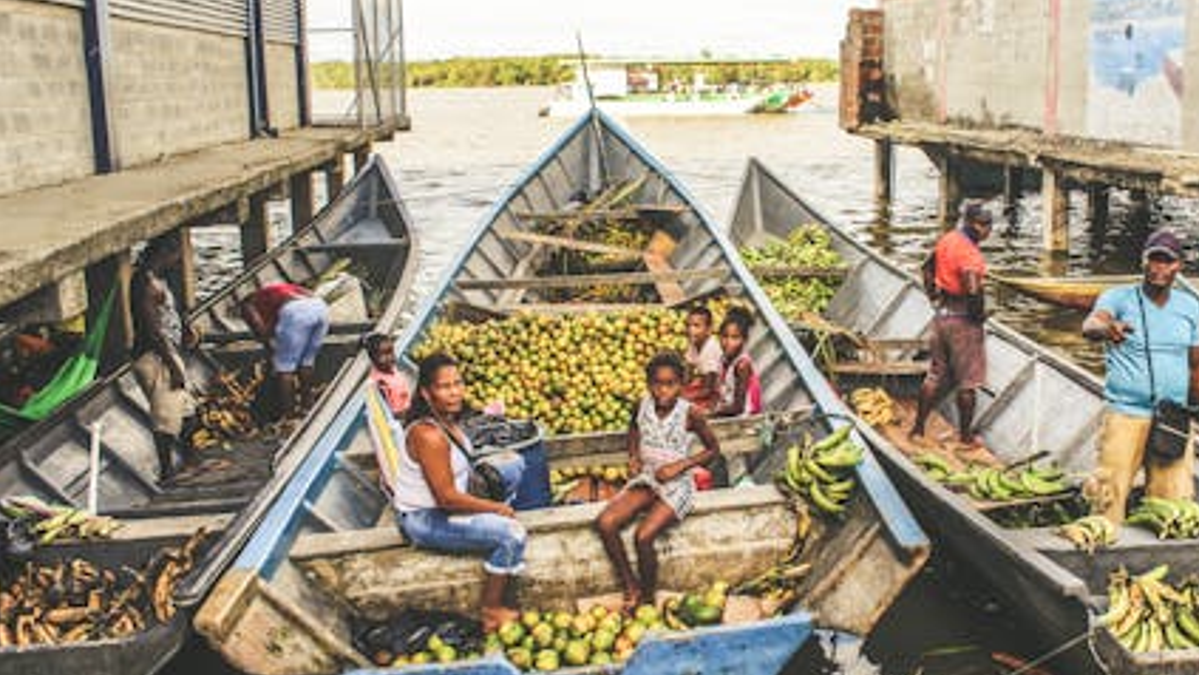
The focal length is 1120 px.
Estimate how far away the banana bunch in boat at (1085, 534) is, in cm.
605.5
